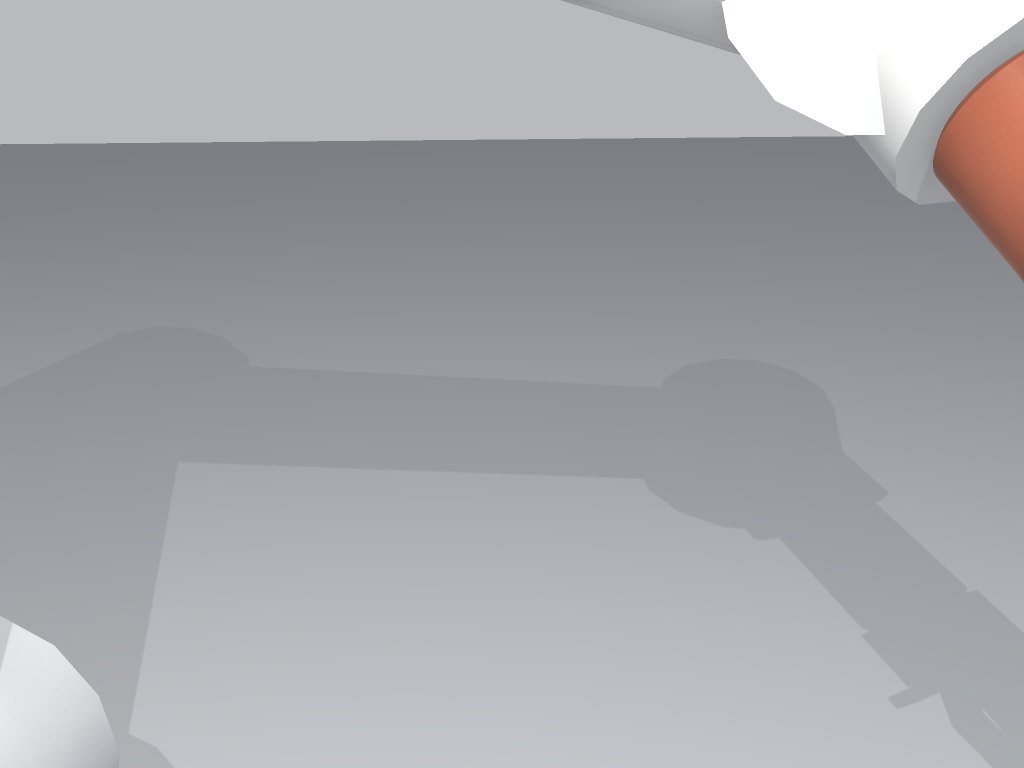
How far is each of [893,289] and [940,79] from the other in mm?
1389

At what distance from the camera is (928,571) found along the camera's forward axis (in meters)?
0.751

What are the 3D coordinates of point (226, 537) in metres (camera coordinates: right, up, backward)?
(-0.213, -0.115, -0.812)

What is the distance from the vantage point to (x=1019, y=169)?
285 millimetres

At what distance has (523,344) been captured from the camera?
4.354 ft

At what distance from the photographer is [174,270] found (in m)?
1.785

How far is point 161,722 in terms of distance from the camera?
0.590 meters

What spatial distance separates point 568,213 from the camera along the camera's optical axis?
7.711ft

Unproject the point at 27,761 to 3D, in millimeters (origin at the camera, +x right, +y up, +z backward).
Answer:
(-150, -116, -335)

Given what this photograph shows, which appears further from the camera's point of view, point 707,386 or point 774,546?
point 707,386

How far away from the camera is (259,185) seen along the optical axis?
2.869m

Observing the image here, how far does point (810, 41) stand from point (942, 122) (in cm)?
4.4

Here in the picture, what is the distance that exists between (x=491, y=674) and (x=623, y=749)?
100 mm

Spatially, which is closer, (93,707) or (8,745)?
(8,745)

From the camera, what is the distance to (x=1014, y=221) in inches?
11.39

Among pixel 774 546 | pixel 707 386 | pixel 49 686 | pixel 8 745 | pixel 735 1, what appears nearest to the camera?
pixel 735 1

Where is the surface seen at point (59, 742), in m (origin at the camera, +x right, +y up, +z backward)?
(-0.145, -0.115, -0.349)

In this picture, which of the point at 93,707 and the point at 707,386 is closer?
the point at 93,707

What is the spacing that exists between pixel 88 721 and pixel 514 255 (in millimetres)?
1568

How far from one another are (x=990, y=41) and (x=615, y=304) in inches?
48.96

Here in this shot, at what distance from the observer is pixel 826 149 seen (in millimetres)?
3699

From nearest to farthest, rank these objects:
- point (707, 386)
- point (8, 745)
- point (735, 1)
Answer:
1. point (735, 1)
2. point (8, 745)
3. point (707, 386)

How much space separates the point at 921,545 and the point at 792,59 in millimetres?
565
